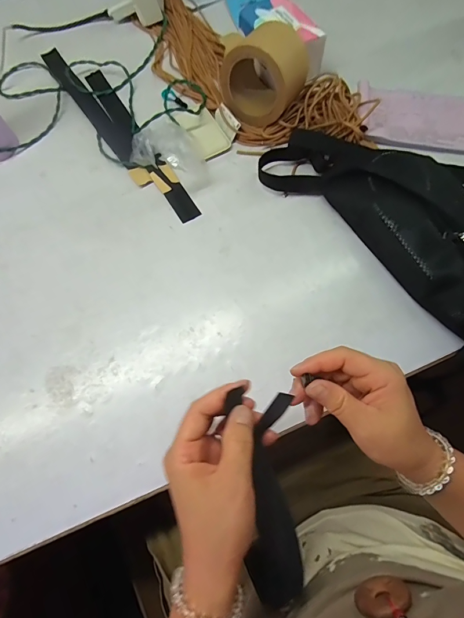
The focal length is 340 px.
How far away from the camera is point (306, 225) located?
462 mm

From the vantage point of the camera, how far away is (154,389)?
393mm

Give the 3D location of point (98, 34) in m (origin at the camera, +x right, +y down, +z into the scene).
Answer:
(-0.238, -0.492, 0.600)

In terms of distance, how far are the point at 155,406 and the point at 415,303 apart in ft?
1.120

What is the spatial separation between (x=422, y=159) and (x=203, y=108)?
1.087 feet

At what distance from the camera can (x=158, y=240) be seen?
1.522 ft

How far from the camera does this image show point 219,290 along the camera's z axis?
432 millimetres

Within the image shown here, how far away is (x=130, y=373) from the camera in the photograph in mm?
400

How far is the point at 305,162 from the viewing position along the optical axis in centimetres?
49.4

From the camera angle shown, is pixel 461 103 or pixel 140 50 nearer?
pixel 461 103

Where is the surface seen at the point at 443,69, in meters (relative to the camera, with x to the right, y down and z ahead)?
(0.372, -0.421, 0.588)

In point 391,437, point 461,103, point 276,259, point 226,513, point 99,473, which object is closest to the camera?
point 226,513

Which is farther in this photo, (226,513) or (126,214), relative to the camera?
(126,214)

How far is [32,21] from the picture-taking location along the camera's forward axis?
63.4 cm

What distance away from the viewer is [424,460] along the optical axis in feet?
0.866

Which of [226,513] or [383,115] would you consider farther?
[383,115]

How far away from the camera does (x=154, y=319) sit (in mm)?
421

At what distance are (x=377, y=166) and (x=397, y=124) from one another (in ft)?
0.470

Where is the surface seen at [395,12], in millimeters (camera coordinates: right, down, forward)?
(309, -559, 632)

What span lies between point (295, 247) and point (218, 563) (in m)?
0.350

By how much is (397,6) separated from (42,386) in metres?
0.884

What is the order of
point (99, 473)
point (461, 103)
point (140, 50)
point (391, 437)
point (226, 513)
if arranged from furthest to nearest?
point (140, 50) > point (461, 103) > point (99, 473) > point (391, 437) > point (226, 513)

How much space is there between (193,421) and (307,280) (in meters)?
0.251
